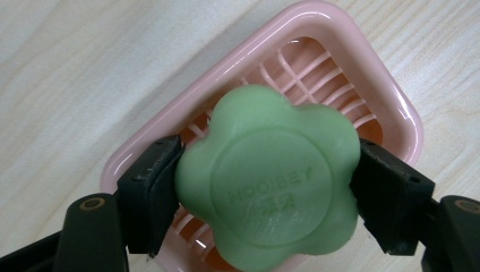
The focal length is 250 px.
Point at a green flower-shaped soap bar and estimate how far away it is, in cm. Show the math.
Pixel: (264, 173)
Endpoints: (183, 156), (356, 211)
Apparent size = sqrt((356 - 183)^2 + (211 - 156)^2) = 182 px
Physical size: about 5.9 cm
Depth = focal length * physical size / apparent size = 250 * 5.9 / 182 = 8.1 cm
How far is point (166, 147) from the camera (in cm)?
8.1
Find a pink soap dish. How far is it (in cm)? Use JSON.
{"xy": [309, 56], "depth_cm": 11.5}
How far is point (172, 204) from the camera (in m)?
0.081
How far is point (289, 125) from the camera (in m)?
0.073
